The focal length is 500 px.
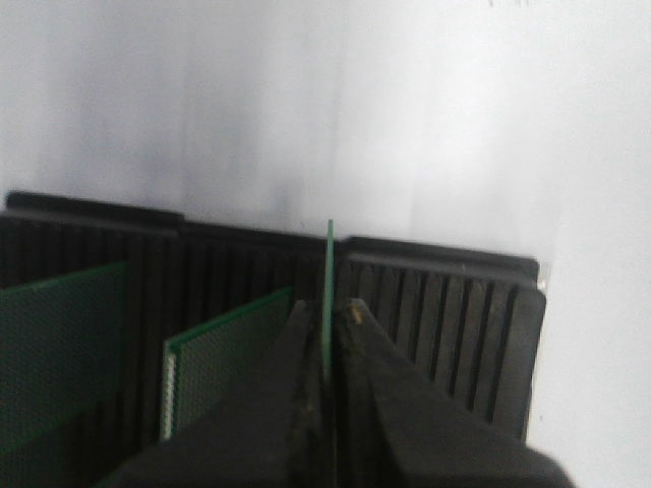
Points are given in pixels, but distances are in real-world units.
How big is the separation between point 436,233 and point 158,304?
5.41 inches

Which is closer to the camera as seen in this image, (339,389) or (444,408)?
(444,408)

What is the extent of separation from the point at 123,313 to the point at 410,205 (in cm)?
14.5

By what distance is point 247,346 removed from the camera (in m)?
0.196

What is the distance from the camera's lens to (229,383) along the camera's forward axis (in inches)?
7.43

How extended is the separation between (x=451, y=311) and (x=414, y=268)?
2.4 cm

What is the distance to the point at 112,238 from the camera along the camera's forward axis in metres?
0.225

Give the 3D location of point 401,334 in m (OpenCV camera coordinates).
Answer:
(0.033, 0.050, 0.220)

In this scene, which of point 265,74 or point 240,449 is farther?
point 265,74

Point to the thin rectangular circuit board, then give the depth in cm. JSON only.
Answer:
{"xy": [329, 295], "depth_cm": 12.5}

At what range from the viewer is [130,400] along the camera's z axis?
0.233 meters

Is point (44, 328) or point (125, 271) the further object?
point (125, 271)

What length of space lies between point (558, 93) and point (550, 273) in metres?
0.088

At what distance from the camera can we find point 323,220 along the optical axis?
25.4cm

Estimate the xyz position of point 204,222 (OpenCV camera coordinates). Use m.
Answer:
(-0.063, 0.000, 0.258)

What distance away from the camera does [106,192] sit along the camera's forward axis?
261mm

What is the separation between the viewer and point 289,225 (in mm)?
255

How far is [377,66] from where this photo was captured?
0.248m
